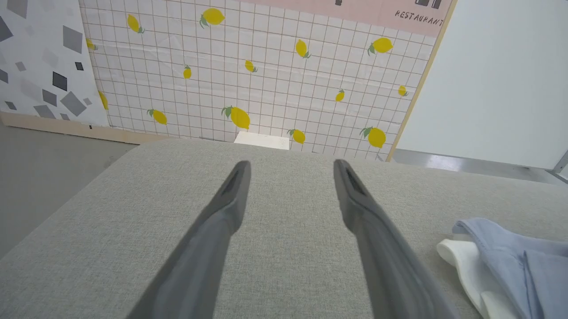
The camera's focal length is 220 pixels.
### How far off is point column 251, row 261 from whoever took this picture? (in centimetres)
21.3 cm or so.

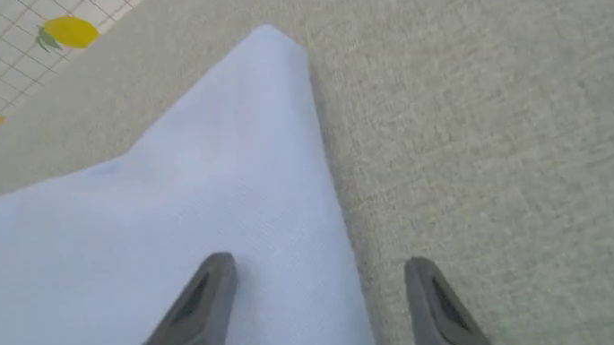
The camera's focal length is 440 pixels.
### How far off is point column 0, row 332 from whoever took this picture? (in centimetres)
17.4 cm or so.

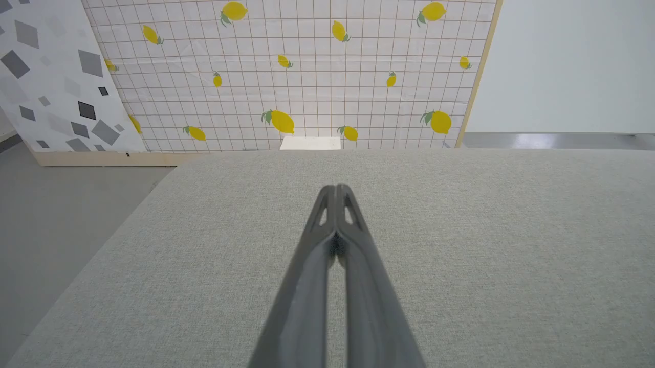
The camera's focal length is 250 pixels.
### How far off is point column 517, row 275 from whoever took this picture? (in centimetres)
23.1 cm or so.

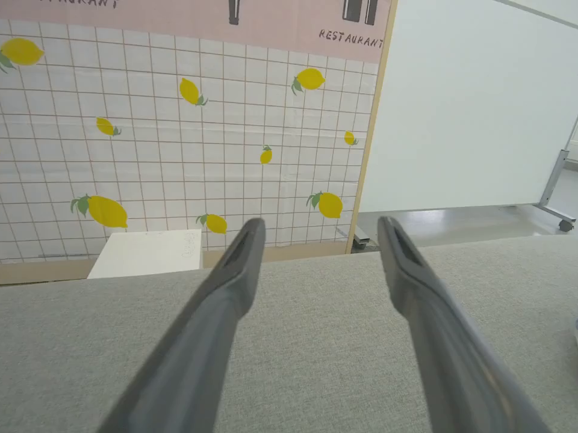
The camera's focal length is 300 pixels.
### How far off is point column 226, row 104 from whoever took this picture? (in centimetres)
69.7 cm or so.

